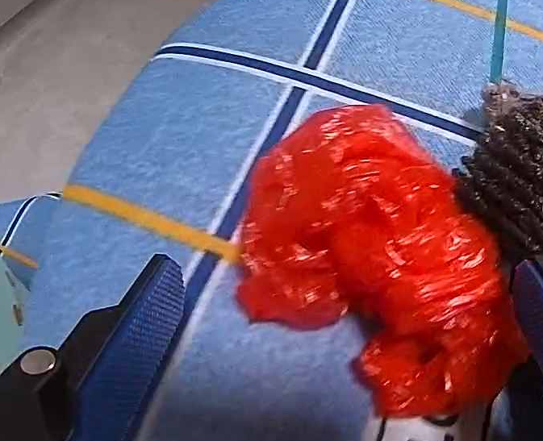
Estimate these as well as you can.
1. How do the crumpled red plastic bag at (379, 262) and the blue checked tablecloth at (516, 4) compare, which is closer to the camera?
The crumpled red plastic bag is closest.
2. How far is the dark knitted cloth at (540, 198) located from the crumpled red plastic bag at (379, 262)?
roughly 48mm
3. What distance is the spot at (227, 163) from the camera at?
It's 175mm away.
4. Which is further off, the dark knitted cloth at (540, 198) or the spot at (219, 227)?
I think the spot at (219, 227).
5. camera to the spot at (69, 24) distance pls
1237mm, roughly.
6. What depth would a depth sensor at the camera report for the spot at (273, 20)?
It's 214mm away.
